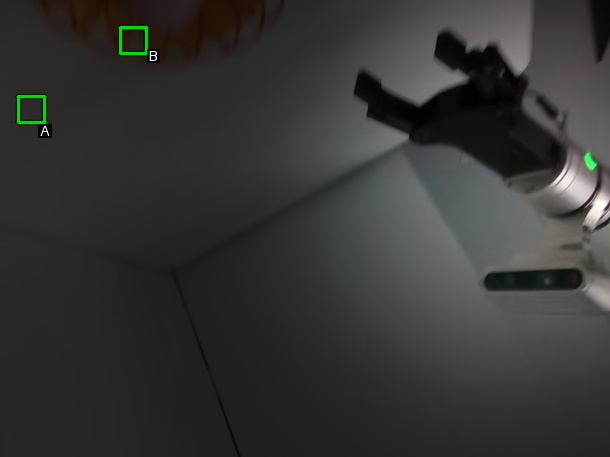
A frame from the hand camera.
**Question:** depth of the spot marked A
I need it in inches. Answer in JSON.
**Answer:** {"result_in": 18.0}

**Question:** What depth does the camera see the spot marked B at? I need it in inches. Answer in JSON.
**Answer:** {"result_in": 17.2}

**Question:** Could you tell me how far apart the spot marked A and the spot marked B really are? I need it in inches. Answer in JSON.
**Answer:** {"result_in": 4.0}

